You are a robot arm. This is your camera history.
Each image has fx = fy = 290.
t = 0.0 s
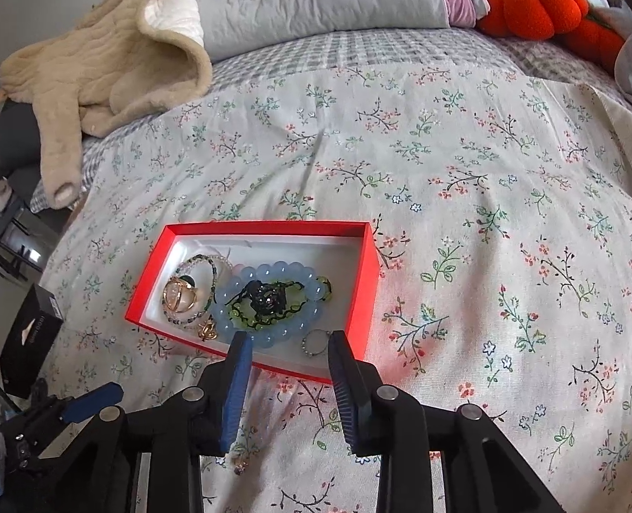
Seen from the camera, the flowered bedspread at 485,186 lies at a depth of 21.9 centimetres.
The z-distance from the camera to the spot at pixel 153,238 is 30.5 centimetres.
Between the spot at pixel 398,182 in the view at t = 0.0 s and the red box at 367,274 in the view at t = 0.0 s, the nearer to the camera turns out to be the red box at 367,274 in the view at t = 0.0 s.
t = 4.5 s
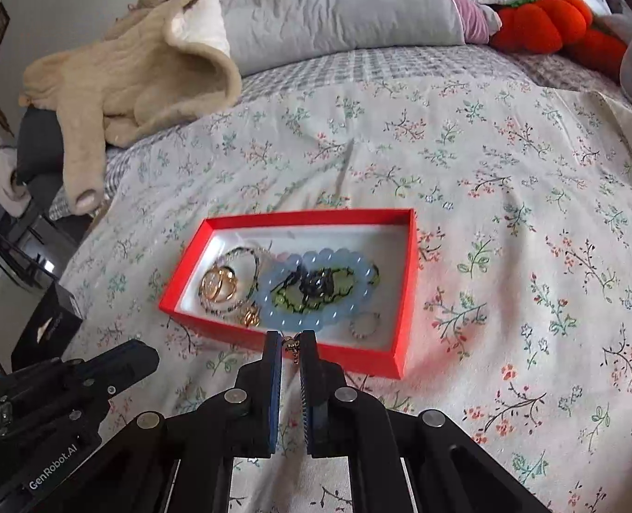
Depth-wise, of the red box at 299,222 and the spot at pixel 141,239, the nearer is the red box at 299,222.
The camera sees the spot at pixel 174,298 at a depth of 21.0 centimetres.
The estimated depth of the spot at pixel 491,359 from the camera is 14.7 centimetres.
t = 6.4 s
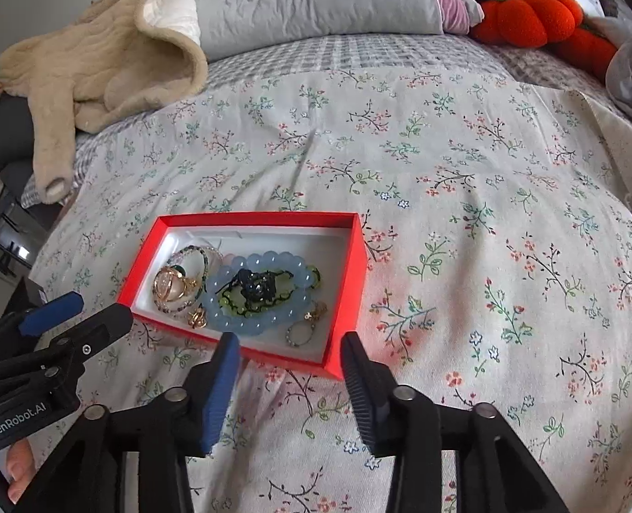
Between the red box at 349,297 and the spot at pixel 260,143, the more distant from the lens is the spot at pixel 260,143.
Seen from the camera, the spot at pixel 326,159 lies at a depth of 30.3 centimetres.
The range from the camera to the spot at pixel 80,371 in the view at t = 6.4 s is 9.8 centimetres.
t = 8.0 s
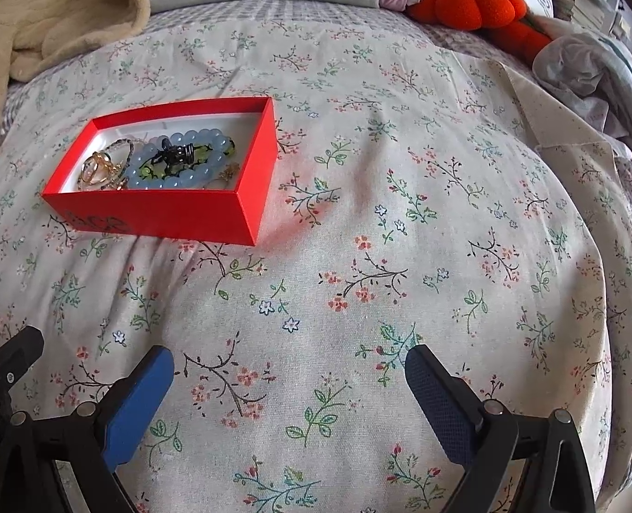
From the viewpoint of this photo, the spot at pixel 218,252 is 18.3 centimetres away.
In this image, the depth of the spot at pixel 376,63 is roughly 33.6 centimetres.
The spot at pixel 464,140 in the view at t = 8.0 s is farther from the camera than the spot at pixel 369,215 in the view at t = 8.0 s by 6.2 centimetres.
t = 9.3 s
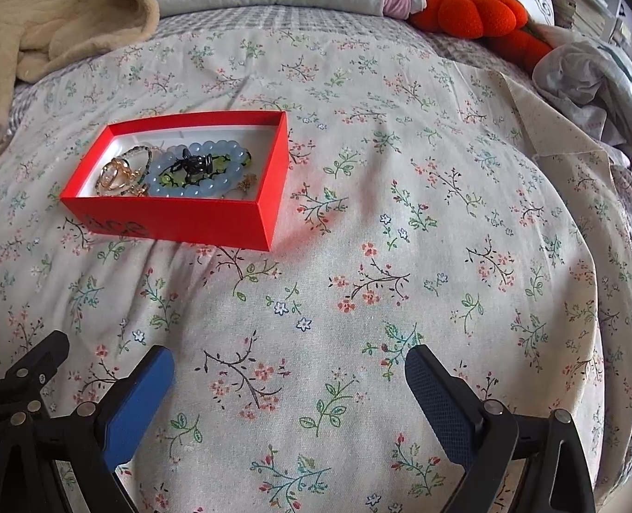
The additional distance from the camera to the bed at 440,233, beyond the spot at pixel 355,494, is 9.7 centimetres.
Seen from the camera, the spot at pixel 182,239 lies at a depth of 20.3 centimetres.
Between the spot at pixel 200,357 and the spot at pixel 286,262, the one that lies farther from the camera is the spot at pixel 286,262.
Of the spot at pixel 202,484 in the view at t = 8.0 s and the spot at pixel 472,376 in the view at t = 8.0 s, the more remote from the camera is the spot at pixel 472,376 in the view at t = 8.0 s.
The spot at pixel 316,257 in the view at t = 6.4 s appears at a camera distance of 18.0 centimetres.
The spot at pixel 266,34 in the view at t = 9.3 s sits 34.8 centimetres from the camera.
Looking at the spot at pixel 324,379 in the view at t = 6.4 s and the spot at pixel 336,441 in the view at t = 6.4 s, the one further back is the spot at pixel 324,379 in the view at t = 6.4 s.
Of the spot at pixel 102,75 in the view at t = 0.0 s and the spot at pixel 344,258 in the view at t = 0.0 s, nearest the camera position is the spot at pixel 344,258 in the view at t = 0.0 s.
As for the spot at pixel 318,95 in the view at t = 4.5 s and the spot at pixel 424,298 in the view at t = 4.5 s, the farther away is the spot at pixel 318,95 in the view at t = 4.5 s.
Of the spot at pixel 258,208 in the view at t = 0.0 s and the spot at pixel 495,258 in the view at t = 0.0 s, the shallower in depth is the spot at pixel 495,258 in the view at t = 0.0 s.
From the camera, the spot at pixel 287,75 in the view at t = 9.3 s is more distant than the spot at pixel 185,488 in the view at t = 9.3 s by 24.2 centimetres.
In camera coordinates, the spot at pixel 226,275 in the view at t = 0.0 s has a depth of 20.0 centimetres.
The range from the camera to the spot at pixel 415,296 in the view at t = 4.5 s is 19.4 centimetres.
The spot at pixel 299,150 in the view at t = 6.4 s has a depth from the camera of 34.0 centimetres.
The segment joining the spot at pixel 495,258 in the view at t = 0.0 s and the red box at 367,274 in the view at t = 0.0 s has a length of 10.9 centimetres.
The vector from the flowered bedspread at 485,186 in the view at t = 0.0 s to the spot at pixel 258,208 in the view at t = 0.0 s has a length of 22.1 centimetres.
